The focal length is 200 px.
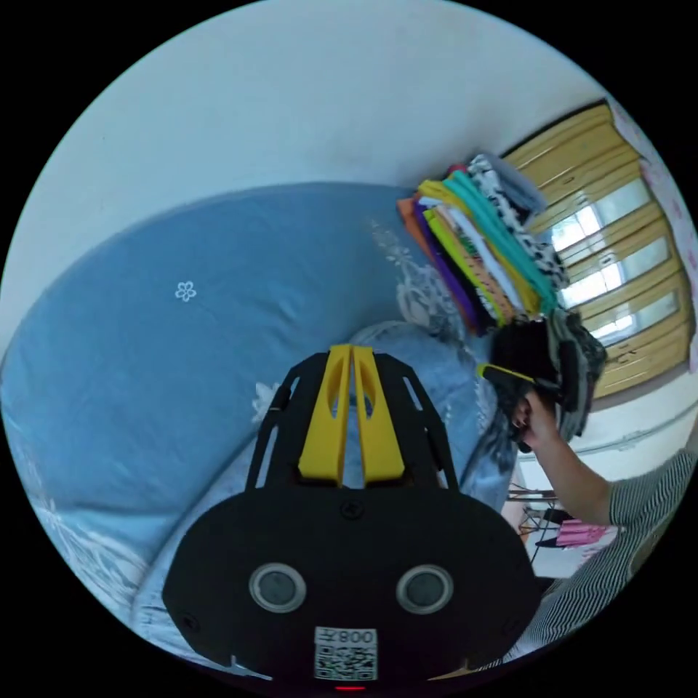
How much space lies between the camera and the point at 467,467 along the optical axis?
10.14 inches

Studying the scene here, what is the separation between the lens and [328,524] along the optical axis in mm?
43

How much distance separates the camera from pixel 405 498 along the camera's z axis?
0.049m

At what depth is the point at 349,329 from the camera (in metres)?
0.239

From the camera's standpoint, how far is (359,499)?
50mm

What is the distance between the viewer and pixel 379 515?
0.045 metres

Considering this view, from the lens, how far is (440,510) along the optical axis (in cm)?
4.5

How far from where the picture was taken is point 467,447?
26.8 cm

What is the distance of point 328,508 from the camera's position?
0.047 m

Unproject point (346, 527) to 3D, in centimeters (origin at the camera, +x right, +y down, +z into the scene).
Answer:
(-0.2, 4.5, 4.3)

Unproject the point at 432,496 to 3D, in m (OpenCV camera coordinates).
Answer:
(0.023, 0.041, 0.049)

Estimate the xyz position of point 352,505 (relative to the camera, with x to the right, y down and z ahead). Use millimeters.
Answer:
(0, 43, 49)
